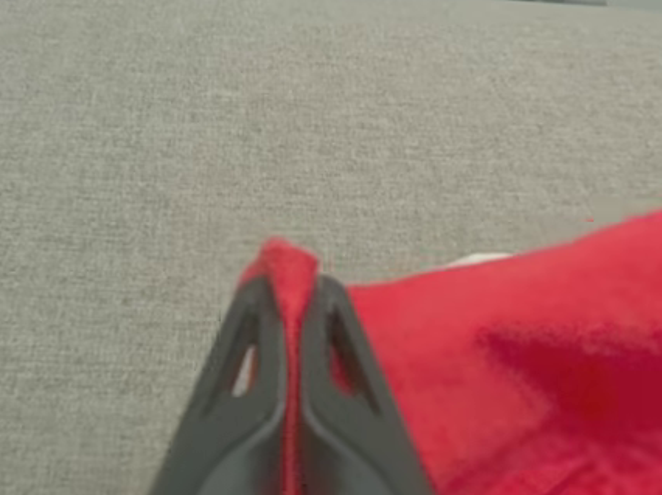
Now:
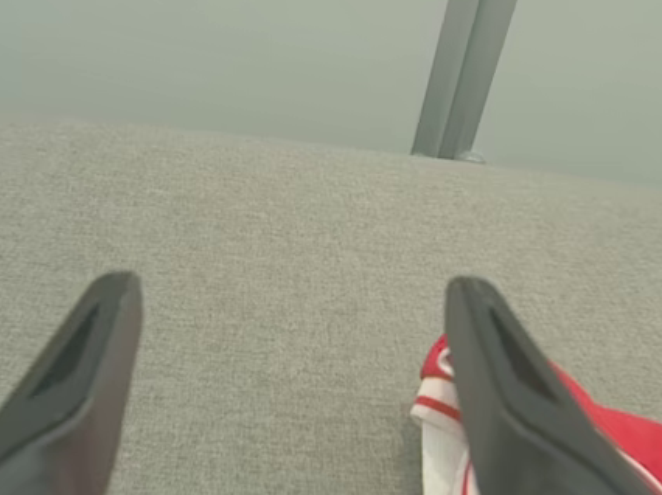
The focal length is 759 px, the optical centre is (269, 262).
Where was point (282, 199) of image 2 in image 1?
[407, 93]
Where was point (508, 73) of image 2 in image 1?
out of view
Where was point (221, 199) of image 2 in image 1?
[319, 100]
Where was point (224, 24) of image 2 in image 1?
out of view
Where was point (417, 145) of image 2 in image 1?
out of view
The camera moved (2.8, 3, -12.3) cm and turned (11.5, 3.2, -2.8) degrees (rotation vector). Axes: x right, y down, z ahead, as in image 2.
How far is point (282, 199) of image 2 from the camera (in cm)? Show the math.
Match in image 1: (407, 93)
Lens distortion: small
With the camera's turn undone = (407, 93) rotated by (-11.5, -3.2, 2.8) degrees = (365, 254)
Shift in x = 365 - 282 = 83 px
Pixels from centre = 365 - 269 = 96 px
Depth = (focal length * move right - pixels from centre * move ahead) / shift = (759 * 2.8 - 96 * (-12.3)) / 83 = (2125.2 - (-1180.8)) / 83 = 3306 / 83 = 39.8 cm
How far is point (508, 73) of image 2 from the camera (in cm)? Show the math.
Match in image 1: out of view, so can't triangulate
Estimated depth: about 79.7 cm
